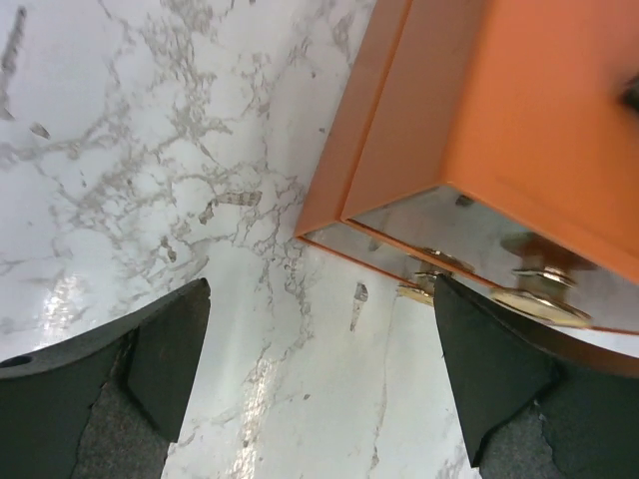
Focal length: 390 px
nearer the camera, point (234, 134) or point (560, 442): point (560, 442)
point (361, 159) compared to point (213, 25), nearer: point (361, 159)
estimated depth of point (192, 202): 9 in
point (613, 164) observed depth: 5 in
